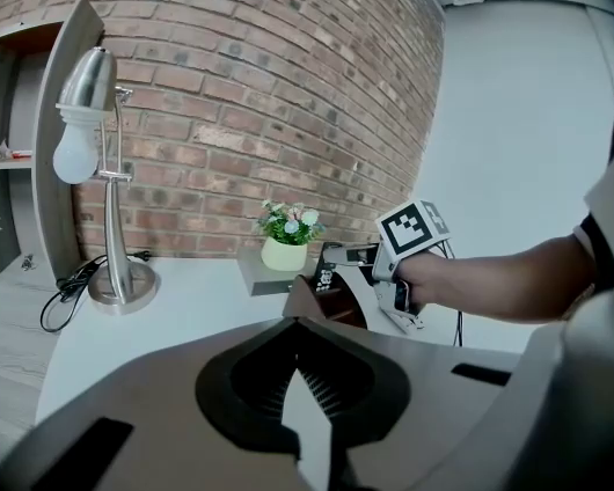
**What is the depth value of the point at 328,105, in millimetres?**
460 millimetres

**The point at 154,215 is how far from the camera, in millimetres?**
355 millimetres

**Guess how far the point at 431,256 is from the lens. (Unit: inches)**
8.3 inches

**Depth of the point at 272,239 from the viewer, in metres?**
0.455 metres

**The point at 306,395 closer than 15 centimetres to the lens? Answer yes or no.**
No

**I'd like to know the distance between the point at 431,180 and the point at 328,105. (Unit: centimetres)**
75.1 centimetres

